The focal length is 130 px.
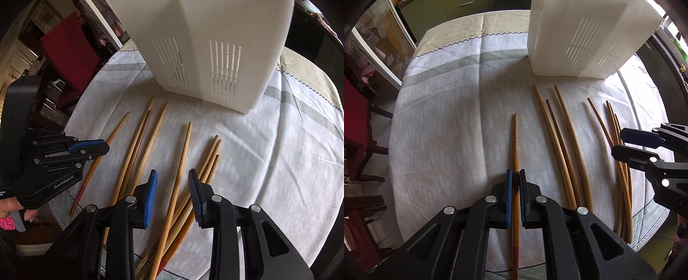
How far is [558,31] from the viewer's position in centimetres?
8.2

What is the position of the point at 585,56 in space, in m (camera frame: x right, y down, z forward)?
(0.081, -0.096, 0.111)

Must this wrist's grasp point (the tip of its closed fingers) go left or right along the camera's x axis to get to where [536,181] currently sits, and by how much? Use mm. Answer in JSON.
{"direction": "right", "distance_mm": 22}

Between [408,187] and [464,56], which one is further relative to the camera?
[464,56]

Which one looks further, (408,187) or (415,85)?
(415,85)

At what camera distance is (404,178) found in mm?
120

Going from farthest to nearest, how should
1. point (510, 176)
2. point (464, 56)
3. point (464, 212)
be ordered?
point (464, 56) → point (510, 176) → point (464, 212)

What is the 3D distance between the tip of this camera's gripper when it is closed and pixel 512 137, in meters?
0.039

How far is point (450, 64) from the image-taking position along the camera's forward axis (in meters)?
0.155

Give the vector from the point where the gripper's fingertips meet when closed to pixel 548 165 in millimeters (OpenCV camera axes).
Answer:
(35, -10, 1)

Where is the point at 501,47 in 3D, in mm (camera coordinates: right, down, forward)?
(-20, -141, 163)

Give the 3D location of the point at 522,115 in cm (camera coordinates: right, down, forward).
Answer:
(0.7, -2.8, 14.1)

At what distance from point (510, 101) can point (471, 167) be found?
0.272 ft

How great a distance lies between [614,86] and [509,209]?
229 millimetres

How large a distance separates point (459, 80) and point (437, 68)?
2.17 inches

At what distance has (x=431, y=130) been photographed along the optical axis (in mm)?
134

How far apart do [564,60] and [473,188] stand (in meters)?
0.170

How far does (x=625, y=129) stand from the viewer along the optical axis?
0.113m

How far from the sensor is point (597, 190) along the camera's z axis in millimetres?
127

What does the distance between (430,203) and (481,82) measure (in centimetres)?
15.7

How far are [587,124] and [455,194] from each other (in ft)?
0.555

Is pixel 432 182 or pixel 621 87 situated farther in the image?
pixel 621 87

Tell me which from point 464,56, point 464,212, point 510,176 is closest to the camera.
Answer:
point 464,212

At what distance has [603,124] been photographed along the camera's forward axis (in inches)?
5.43

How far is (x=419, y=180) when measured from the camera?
12.1 cm

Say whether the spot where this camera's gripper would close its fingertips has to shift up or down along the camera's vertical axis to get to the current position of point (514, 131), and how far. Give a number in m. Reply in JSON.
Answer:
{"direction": "up", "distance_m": 0.045}

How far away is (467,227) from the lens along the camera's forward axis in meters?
0.052
